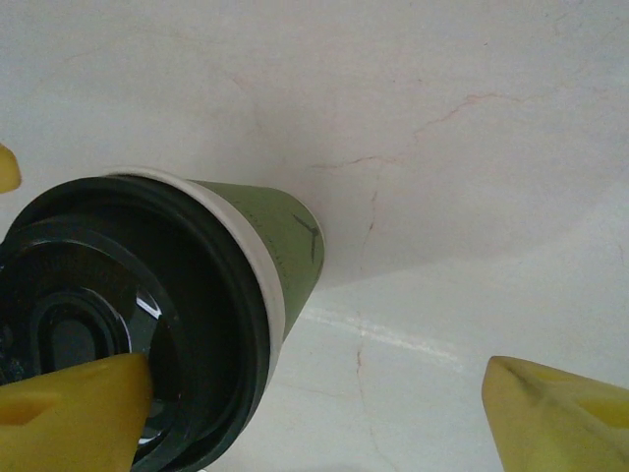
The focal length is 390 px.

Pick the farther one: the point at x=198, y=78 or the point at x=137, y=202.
The point at x=198, y=78.
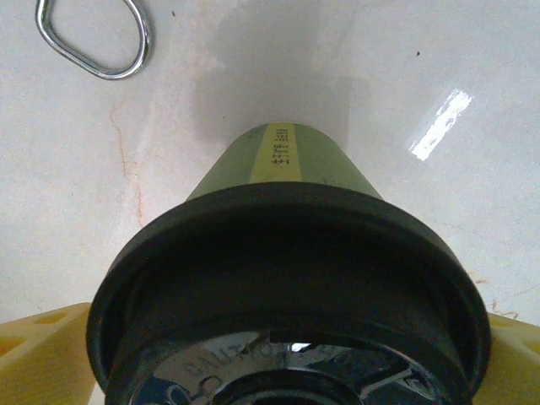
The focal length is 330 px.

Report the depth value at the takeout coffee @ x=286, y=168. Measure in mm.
86 millimeters.
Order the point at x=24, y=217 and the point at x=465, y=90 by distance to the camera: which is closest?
The point at x=465, y=90.
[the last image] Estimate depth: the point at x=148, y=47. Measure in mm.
143 millimeters.
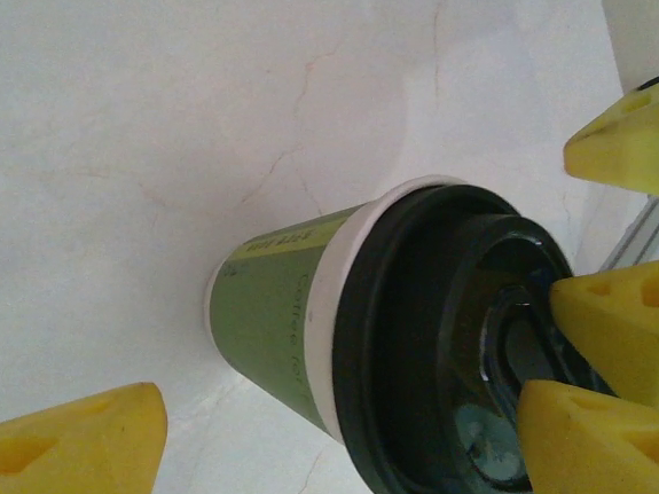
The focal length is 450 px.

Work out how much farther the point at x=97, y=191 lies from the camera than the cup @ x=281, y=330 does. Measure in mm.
48 millimeters.
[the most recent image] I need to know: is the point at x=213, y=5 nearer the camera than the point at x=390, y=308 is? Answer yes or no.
No.
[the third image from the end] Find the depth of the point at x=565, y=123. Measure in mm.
168 millimeters.
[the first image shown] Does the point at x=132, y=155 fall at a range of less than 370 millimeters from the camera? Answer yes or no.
Yes.
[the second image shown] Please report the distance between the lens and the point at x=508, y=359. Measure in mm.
68 millimeters.
